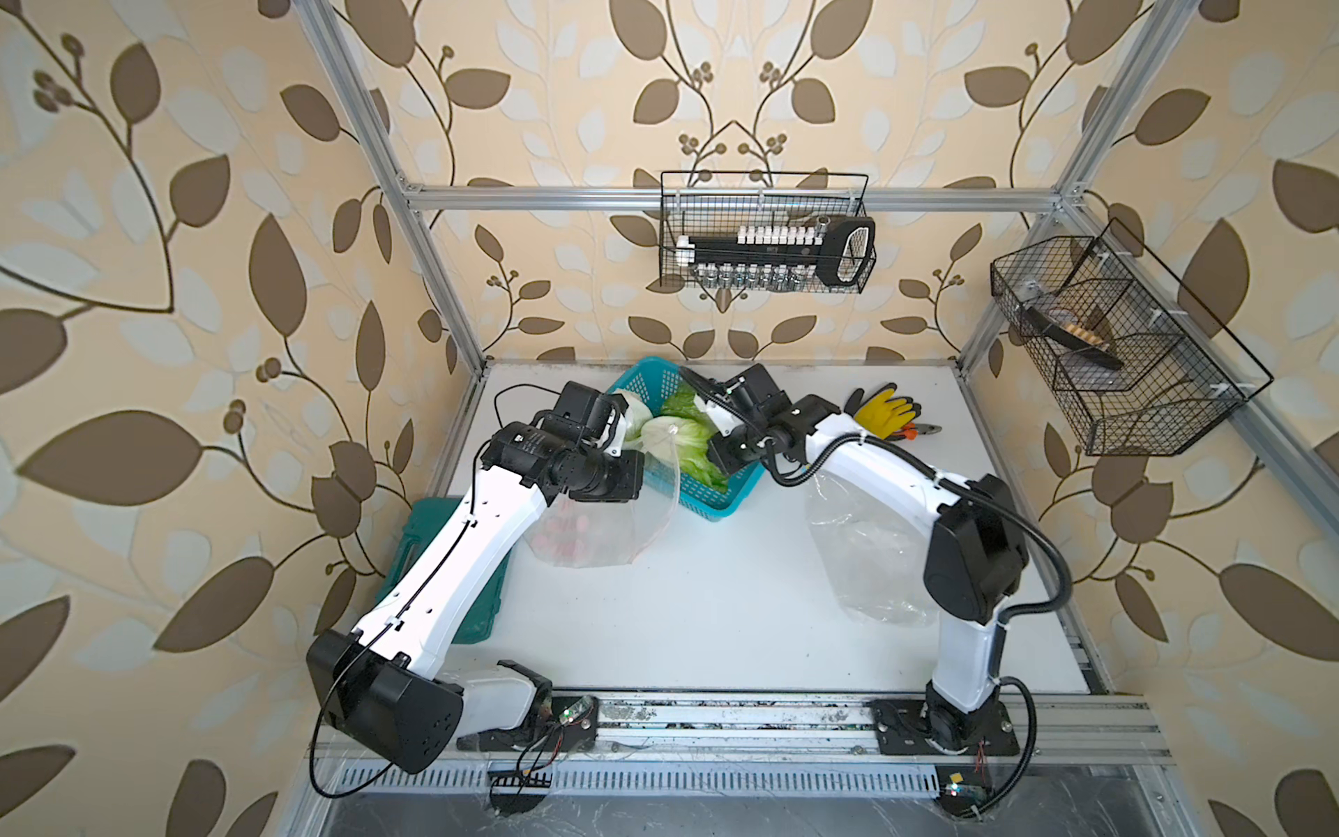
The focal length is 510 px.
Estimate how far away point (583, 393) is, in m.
0.580
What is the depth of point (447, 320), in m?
1.147
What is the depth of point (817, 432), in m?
0.615
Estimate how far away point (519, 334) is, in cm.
121.0
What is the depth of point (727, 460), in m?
0.779
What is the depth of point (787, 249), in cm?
85.4
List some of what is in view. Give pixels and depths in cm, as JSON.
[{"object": "black socket wrench set", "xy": [835, 252], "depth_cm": 85.5}]
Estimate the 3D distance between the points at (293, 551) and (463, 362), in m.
0.611
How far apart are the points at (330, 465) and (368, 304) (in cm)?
28.2
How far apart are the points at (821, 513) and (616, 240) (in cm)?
66.3
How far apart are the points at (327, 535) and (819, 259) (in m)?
0.889
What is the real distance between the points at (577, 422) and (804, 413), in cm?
28.2
